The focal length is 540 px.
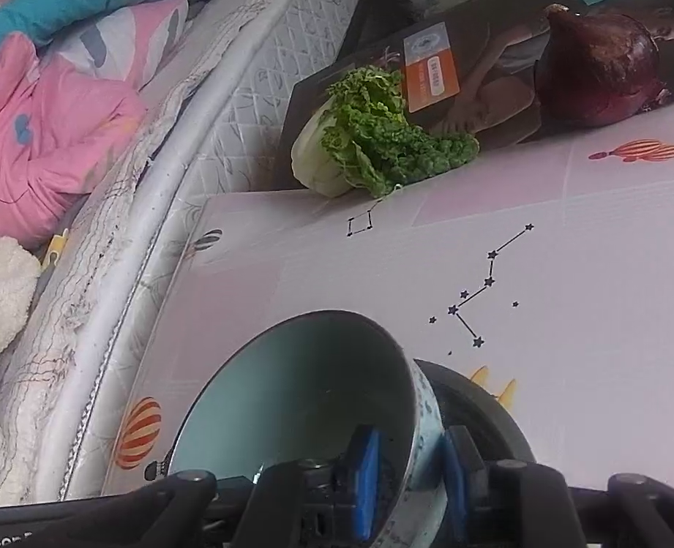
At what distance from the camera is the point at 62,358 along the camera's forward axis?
50.3 centimetres

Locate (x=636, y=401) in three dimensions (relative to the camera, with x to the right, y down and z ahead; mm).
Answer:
(133, 56, 213)

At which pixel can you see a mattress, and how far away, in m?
(121,194), 0.623 m

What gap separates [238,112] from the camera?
2.703ft

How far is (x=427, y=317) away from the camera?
1.016ft

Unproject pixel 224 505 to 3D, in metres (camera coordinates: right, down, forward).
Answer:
(-0.021, 0.040, 0.088)

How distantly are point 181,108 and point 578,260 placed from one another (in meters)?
0.617

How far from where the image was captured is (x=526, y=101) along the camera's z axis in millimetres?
457

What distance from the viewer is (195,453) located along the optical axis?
189 millimetres

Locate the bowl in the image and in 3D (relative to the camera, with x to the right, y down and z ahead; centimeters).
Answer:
[311, 406], at (-1.0, 4.7, 19.4)

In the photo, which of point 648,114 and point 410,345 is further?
point 648,114

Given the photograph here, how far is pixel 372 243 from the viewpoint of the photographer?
37.4 cm

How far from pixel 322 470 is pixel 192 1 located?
4.303ft

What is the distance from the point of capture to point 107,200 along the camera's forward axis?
2.039ft

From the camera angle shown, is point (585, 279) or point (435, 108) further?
point (435, 108)

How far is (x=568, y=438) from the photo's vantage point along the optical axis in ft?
0.732

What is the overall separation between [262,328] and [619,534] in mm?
336

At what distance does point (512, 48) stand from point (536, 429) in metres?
0.432

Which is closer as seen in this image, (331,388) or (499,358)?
(331,388)
